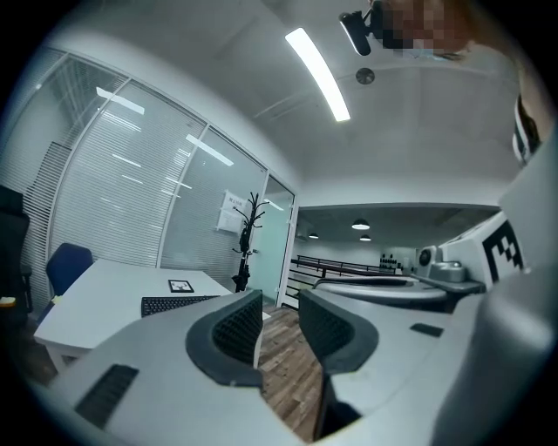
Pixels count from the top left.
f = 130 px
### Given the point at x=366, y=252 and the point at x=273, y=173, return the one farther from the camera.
point at x=366, y=252

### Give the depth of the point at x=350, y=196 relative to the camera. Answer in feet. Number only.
6.8

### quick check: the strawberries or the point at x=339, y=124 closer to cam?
no strawberries in view

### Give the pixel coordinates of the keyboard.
x=179, y=303

